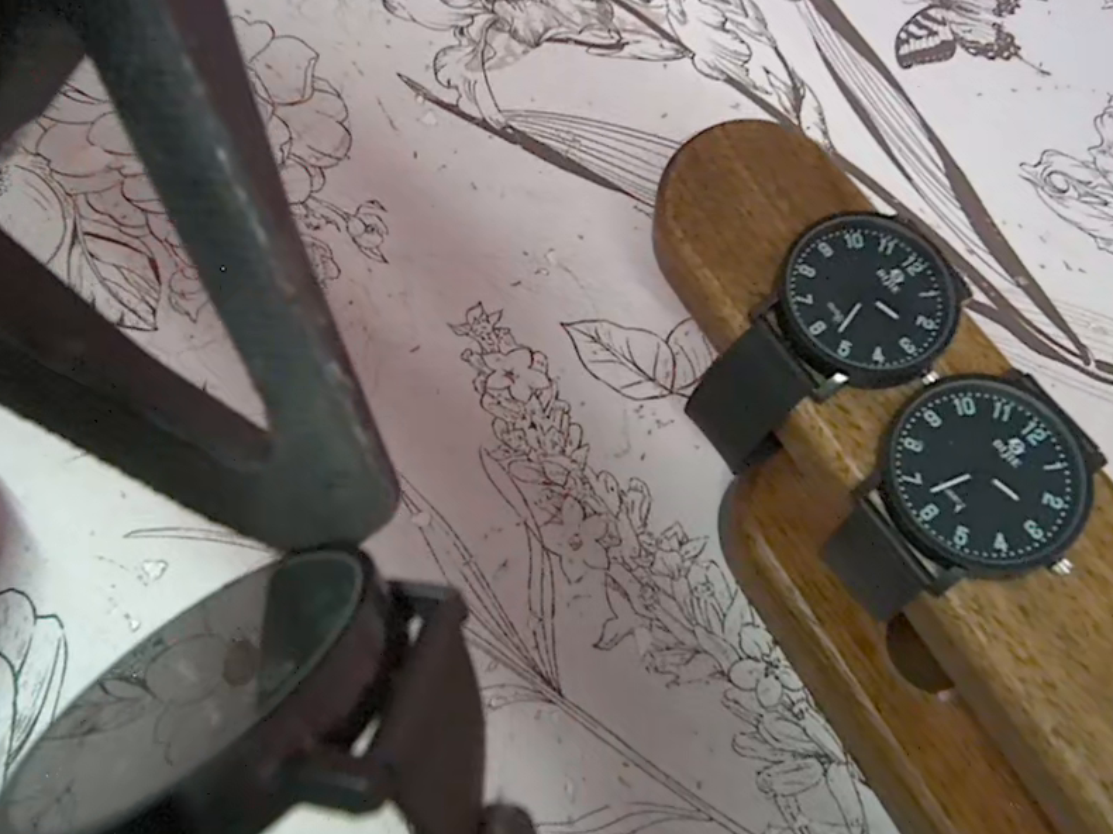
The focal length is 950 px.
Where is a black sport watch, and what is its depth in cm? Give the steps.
Pixel: (975, 505)
Endpoints: (856, 598), (1060, 410)
Size in pixels = sqrt((1060 - 856)**2 + (598 - 410)**2) = 277 px
True size ~ 5.8 cm
Distance from the camera = focal length * true size / size in pixels = 950 * 5.8 / 277 = 19.9 cm
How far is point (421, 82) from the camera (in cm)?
36.6
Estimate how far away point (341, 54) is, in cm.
37.0
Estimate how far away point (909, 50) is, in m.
0.407
